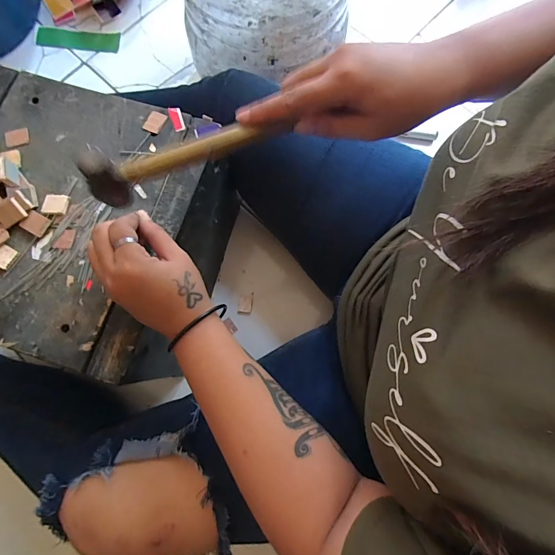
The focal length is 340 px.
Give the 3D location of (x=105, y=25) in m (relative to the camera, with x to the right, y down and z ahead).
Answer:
(-0.322, -0.470, 0.641)

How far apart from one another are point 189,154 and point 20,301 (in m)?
0.225

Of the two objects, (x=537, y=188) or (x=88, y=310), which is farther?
(x=88, y=310)

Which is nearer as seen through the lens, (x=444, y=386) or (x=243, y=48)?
(x=444, y=386)

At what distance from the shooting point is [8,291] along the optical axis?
12.86 inches

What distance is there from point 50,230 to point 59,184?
0.051 meters

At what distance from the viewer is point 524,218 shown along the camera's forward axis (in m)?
0.164

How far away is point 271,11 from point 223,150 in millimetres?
249

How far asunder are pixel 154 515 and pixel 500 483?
30.8 centimetres

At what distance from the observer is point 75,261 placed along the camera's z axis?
330 millimetres

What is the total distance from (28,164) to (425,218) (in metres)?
0.384

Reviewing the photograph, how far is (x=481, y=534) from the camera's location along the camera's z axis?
127mm

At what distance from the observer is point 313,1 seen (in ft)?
1.281

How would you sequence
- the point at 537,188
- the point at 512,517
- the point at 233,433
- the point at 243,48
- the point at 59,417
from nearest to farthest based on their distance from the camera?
the point at 512,517 → the point at 537,188 → the point at 233,433 → the point at 59,417 → the point at 243,48

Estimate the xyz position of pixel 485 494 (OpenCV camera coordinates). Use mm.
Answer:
(82, 86, 135)

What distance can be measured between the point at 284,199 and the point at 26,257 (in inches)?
11.20

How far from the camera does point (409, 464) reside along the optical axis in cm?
17.3

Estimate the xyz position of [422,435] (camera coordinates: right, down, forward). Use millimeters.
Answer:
(70, 76, 165)

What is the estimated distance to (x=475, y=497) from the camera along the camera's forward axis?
0.139 metres

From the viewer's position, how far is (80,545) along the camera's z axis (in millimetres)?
332

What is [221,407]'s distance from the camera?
26.3 cm

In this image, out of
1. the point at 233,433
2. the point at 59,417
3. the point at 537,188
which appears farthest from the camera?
the point at 59,417

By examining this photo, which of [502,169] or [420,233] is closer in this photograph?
[502,169]
